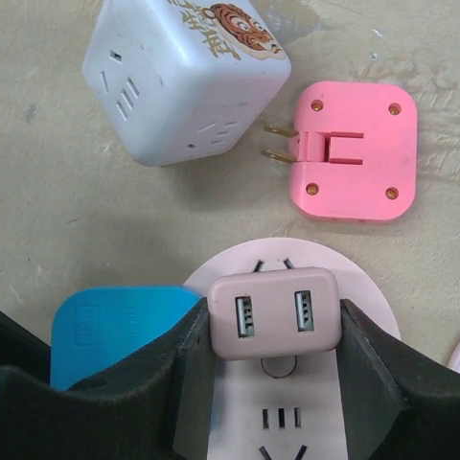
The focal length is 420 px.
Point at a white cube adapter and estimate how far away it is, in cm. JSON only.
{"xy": [187, 62], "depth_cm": 13.5}
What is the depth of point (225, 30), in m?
0.151
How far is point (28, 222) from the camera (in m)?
0.208
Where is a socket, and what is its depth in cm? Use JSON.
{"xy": [277, 414], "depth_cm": 17.4}
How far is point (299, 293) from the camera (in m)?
0.123
